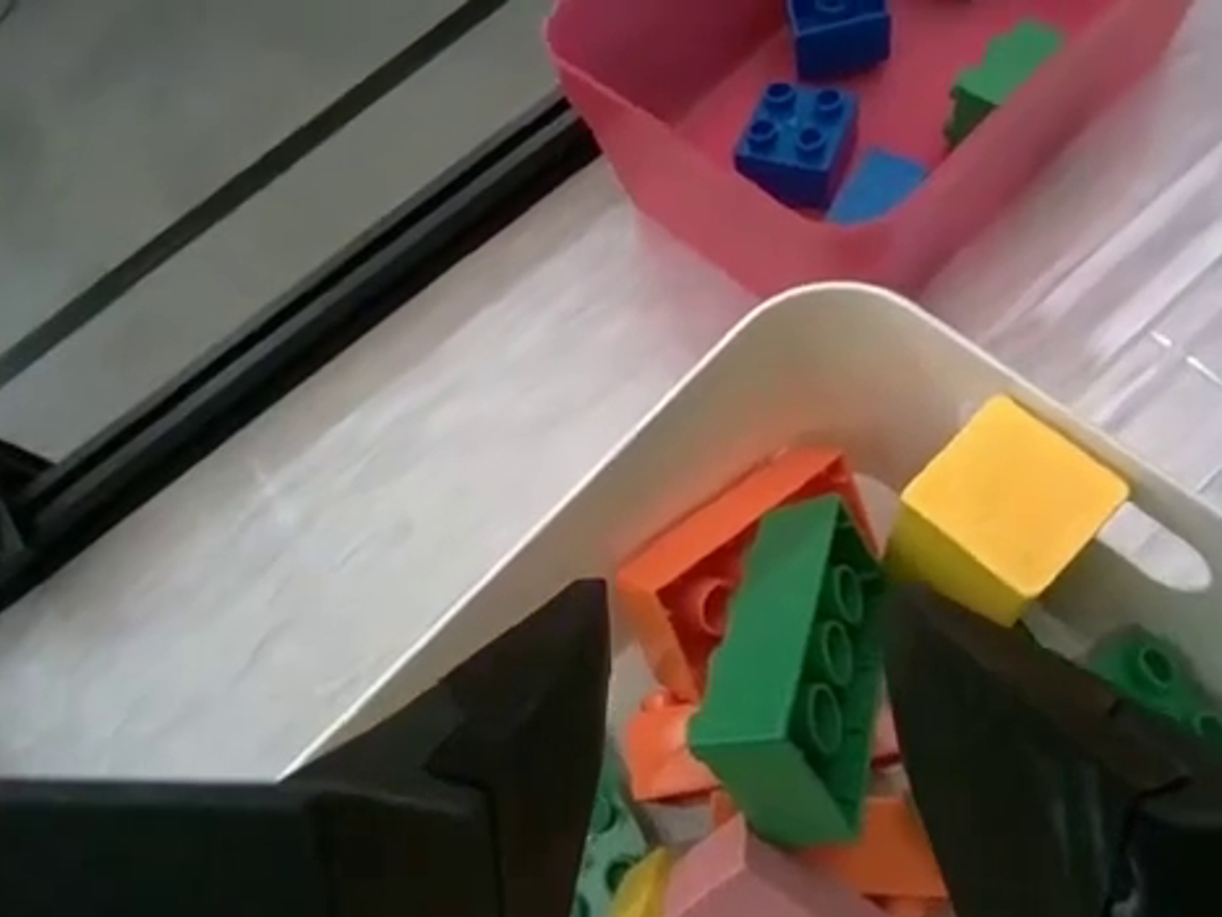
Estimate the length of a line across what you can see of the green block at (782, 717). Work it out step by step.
Real size ~ 6.9 cm
Opposite edges: (767, 841), (810, 501)
Apparent size = sqrt((810 - 767)**2 + (841 - 501)**2) = 343 px
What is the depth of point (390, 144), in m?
1.55
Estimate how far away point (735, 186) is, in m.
0.22
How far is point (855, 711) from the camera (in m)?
0.16
